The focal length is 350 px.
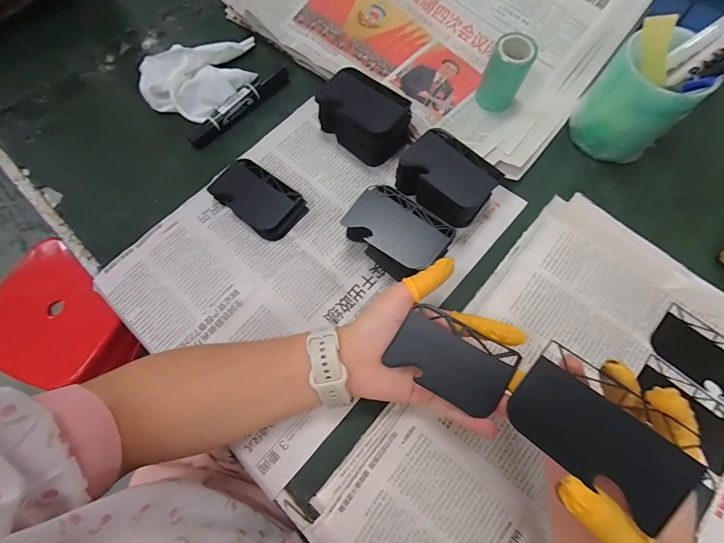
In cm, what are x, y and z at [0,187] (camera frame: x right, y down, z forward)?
(-104.3, -24.3, 101.4)

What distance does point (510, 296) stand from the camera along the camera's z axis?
328 millimetres

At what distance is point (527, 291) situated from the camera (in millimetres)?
328

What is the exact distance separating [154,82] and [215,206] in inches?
6.66

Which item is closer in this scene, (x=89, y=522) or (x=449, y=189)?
(x=89, y=522)

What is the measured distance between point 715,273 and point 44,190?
672mm

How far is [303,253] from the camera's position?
1.158 feet

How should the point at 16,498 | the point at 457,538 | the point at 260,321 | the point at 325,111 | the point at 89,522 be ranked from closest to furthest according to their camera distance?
the point at 16,498, the point at 89,522, the point at 457,538, the point at 260,321, the point at 325,111

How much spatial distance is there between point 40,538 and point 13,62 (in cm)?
48.8

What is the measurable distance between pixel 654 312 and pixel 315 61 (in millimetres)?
435

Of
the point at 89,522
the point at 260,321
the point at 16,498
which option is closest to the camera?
the point at 16,498

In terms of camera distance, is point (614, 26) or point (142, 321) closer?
point (142, 321)

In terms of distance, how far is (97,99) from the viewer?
442mm

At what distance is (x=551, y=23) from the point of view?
38.5cm

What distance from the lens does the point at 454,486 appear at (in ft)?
0.92

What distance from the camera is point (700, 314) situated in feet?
1.04

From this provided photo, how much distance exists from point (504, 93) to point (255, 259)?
316 mm

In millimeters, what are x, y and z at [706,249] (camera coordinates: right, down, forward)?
(340, -22, 347)

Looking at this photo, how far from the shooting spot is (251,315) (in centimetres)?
33.1

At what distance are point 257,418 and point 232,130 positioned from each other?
0.31 metres

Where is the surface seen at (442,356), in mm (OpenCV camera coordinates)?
(59, 62, 258)

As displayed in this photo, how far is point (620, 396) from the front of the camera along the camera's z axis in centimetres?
18.7
